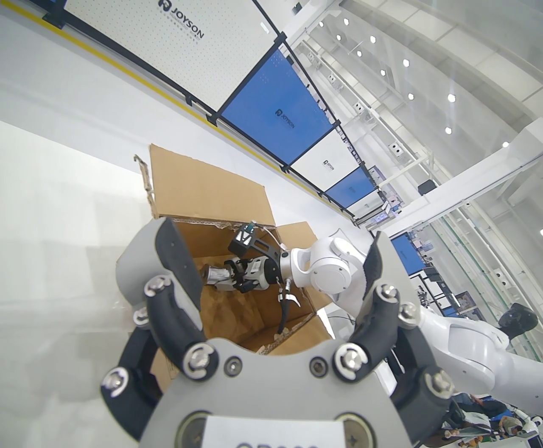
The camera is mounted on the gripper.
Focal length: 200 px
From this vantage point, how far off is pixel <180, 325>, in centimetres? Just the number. 7.0
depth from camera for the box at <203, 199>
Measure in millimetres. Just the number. 369
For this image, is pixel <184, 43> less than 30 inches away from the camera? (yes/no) no
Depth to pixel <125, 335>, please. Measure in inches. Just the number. 12.1
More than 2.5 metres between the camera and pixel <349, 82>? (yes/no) yes
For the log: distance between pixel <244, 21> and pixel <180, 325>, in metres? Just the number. 2.415
